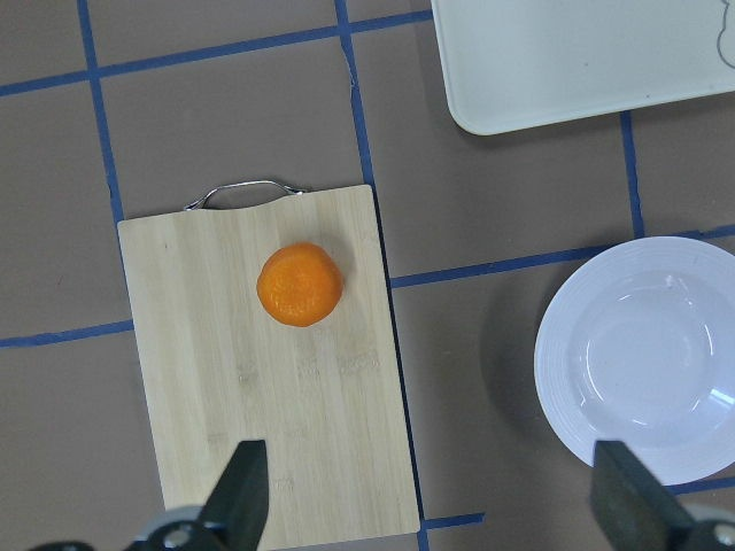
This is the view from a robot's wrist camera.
<question>What's the range from the camera to the point at (718, 67)? Tell me briefly.</question>
<answer>It's about 48.3cm away.</answer>
<question>What is the direct line distance between the point at (237, 379) and the point at (403, 161)? Tell me briefly.</question>
<answer>Somewhere around 25.9cm.</answer>
<question>Report the point-to-point distance between the point at (193, 460) and the point at (193, 321). Tell me briefly.</question>
<answer>Roughly 13.5cm in a straight line.</answer>
<question>Along the viewing direction, how far away is the point at (193, 460)? Tell me briefly.</question>
<answer>51.2cm, roughly.</answer>
<question>How much distance separates the camera from the point at (403, 161)? Tell me briefly.</question>
<answer>Its depth is about 50.0cm.</answer>
<question>The point at (64, 473) to the point at (534, 425), how far? Tell me briefly.</question>
<answer>46.8cm</answer>
<question>depth from camera for the point at (64, 473)
Tell me briefly.</question>
<answer>Close to 53.2cm.</answer>
